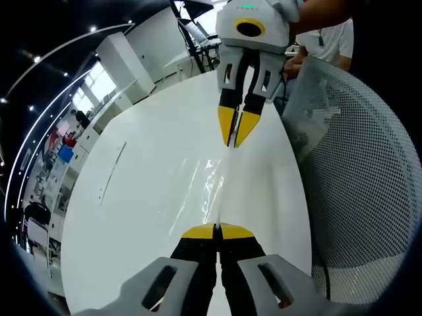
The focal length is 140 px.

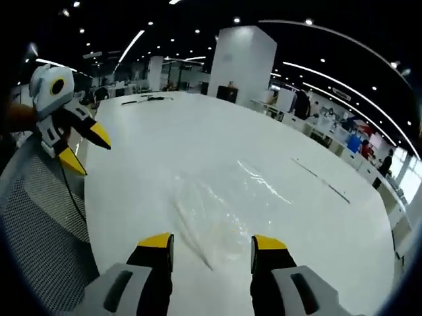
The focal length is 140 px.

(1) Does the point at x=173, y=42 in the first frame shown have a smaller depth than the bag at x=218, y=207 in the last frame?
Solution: No.
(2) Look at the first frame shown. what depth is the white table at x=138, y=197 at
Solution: 318 millimeters.
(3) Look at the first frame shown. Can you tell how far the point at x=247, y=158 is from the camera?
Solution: 276 millimeters.
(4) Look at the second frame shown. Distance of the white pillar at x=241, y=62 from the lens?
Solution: 1839 millimeters.
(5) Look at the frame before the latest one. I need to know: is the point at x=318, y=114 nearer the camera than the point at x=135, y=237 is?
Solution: Yes.
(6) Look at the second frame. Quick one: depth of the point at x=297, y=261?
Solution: 154 millimeters.
